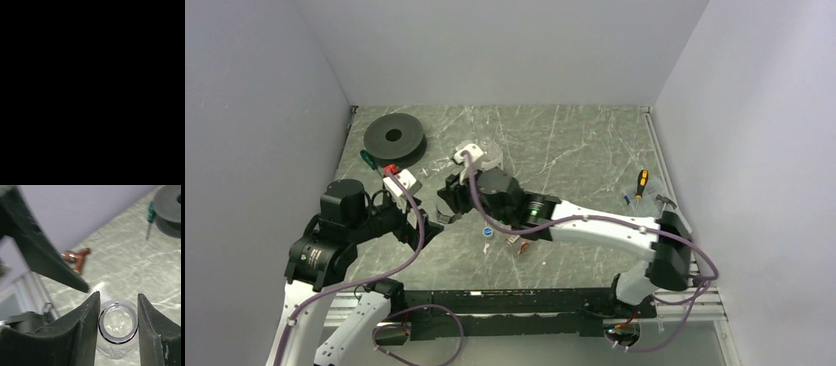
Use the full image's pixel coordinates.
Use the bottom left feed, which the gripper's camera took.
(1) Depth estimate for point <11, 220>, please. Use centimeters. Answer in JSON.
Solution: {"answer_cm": 15.5}
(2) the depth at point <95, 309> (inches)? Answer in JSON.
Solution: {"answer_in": 4.7}
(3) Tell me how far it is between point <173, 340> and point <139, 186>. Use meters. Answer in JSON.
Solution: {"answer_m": 0.712}
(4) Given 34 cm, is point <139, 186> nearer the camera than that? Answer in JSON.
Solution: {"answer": false}
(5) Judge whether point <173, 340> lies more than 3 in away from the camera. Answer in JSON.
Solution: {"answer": false}
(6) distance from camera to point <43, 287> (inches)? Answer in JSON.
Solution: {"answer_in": 23.9}
